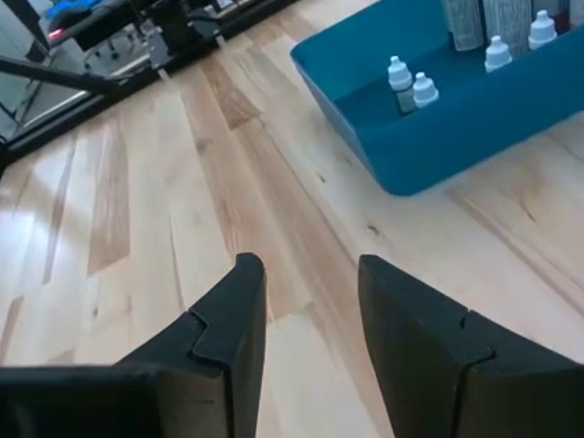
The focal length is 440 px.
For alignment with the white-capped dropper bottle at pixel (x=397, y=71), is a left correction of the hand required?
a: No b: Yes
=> a
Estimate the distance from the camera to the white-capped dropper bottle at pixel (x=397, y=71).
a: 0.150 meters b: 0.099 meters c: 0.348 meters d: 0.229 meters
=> c
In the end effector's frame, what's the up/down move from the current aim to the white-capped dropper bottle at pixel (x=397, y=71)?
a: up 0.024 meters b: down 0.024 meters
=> a
